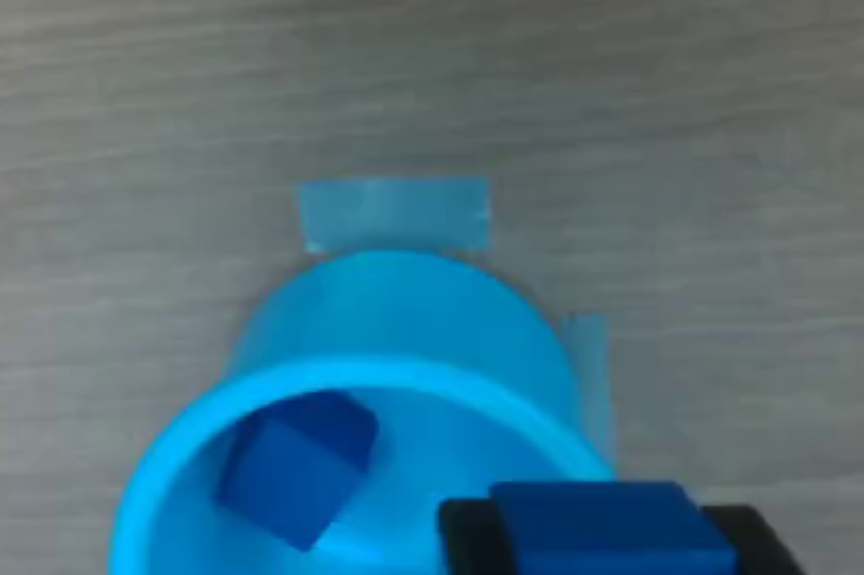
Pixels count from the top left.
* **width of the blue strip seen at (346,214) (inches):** 0.7
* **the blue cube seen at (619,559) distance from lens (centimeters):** 14.5
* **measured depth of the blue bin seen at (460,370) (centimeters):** 21.5
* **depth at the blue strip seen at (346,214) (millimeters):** 287
